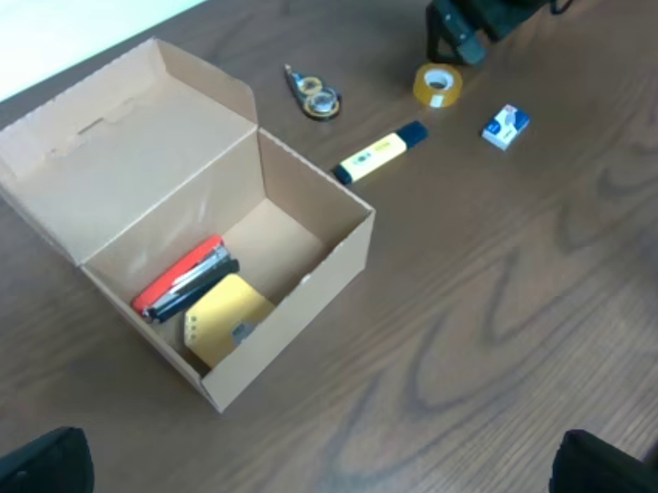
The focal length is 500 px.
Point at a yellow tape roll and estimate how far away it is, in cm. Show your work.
Location: (440, 78)
Edge pixels: (414, 86), (462, 86)
Apparent size = 462 − 414 = 48 px
Physical size ≈ 5.6 cm
Distance from the camera = focal length × physical size ÷ apparent size = 500 × 5.6 ÷ 48 = 58.3 cm
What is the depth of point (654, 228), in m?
0.521
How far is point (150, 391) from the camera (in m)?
0.435
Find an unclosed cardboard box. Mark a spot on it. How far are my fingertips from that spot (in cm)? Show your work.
Where the fingertips would meet: at (313, 456), depth ≈ 9.5 cm
Unclosed cardboard box: at (140, 168), depth ≈ 43.2 cm
Ahead = object depth − fingertip depth = 43.2 − 9.5 = 33.7 cm
Right of the fingertips ≈ -15.2 cm
Down from the fingertips ≈ -12.8 cm
Distance = √(ahead² + right² + down²) = √(33.7² + (-15.2)² + (-12.8)²) = 39.1 cm
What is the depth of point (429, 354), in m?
0.454
